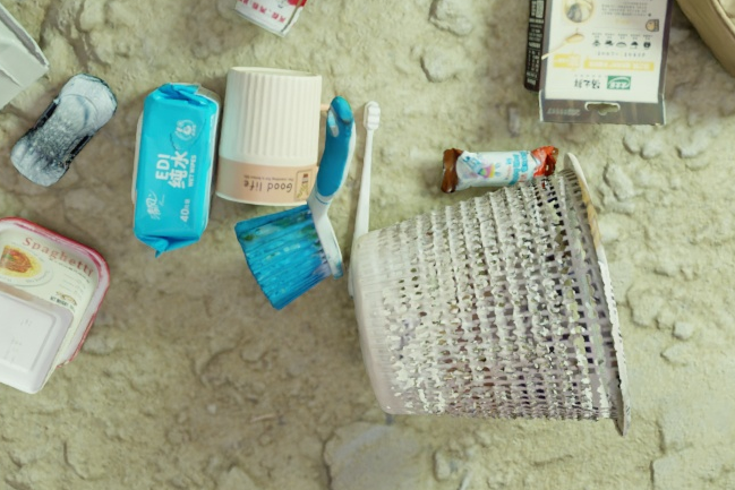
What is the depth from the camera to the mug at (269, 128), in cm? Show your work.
Edge pixels: (269, 68), (269, 206)
Physical size across the line of sight ≈ 11.6 cm
Size in pixels = 206 - 68 = 138 px
Focal length ≈ 1040 px
Depth = focal length × physical size / size in pixels = 1040 × 11.6 / 138 = 87.4 cm
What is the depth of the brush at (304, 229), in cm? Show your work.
Edge pixels: (353, 116), (245, 258)
Physical size across the line of sight ≈ 13.5 cm
Size in pixels = √((353 - 245)² + (258 - 116)²) = 178 px
Depth = focal length × physical size / size in pixels = 1040 × 13.5 / 178 = 78.9 cm
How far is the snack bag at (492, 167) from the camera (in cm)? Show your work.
Edge pixels: (443, 170), (555, 168)
Physical size across the line of sight ≈ 9.9 cm
Size in pixels = √((555 - 443)² + (170 - 168)²) = 112 px
Depth = focal length × physical size / size in pixels = 1040 × 9.9 / 112 = 91.9 cm
